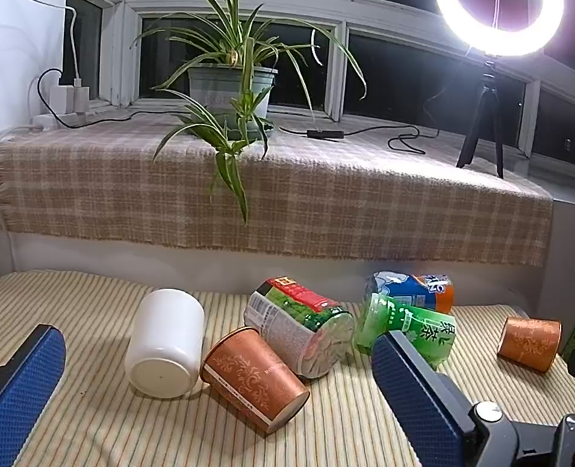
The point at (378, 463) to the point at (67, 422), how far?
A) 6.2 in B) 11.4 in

B

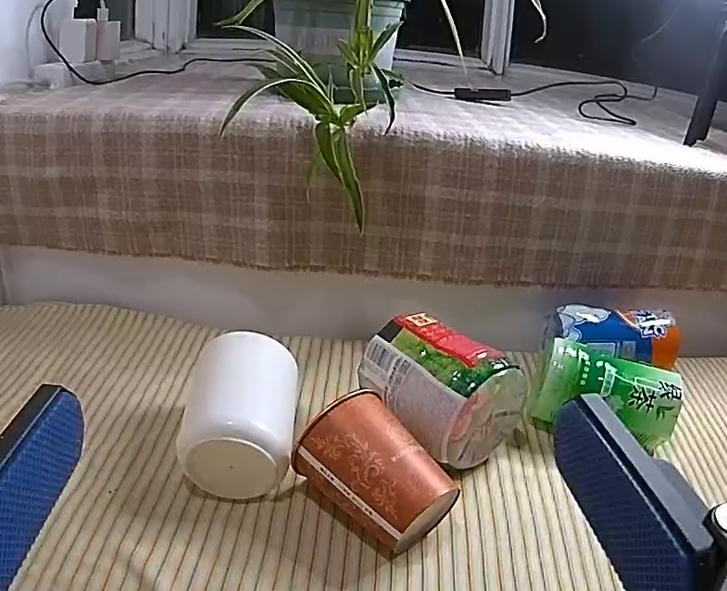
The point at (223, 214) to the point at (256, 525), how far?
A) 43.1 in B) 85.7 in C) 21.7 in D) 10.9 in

D

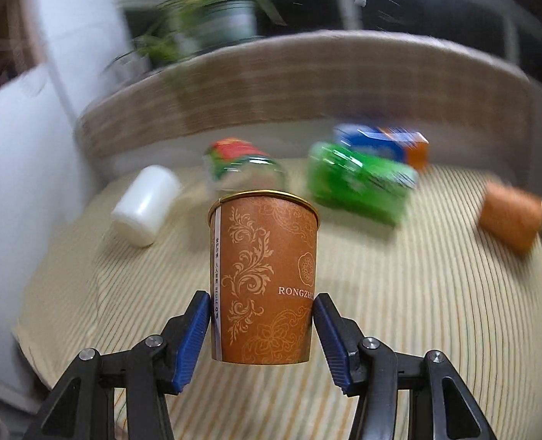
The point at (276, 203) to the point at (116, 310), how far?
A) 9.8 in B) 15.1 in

A

